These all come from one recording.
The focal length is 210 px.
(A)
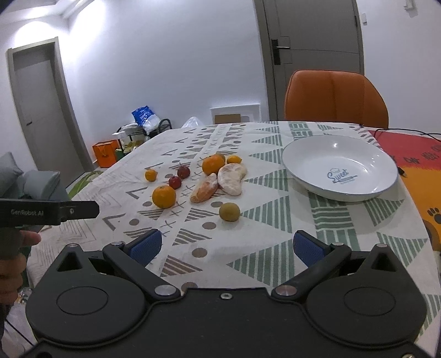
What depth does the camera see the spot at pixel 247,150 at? About 454 millimeters.
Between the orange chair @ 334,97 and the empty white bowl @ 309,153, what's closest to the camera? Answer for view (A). Looks like the empty white bowl.
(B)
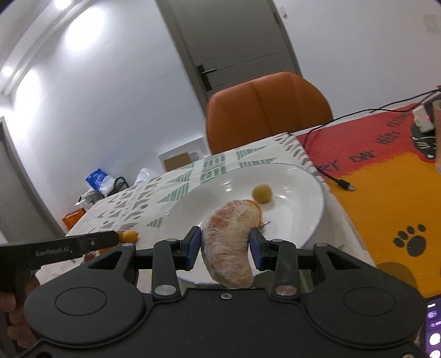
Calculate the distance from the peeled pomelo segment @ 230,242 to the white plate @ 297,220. The distance is about 124 millimeters.
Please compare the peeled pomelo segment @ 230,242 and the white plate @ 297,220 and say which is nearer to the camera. Going with the peeled pomelo segment.
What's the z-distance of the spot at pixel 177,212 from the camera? The camera is 293 millimeters from the spot at pixel 177,212.
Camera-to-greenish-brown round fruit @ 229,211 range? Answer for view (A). Roughly 274 millimeters.
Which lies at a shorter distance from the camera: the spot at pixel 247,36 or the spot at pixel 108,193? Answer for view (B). It looks like the spot at pixel 247,36 is nearer.
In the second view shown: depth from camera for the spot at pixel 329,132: Its depth is about 437 millimeters.
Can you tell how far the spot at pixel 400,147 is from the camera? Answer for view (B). It's roughly 274 millimeters from the lens.
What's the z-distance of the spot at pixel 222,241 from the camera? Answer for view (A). The camera is 251 millimeters from the spot at pixel 222,241.
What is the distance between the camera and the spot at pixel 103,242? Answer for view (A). Its depth is about 272 millimeters.
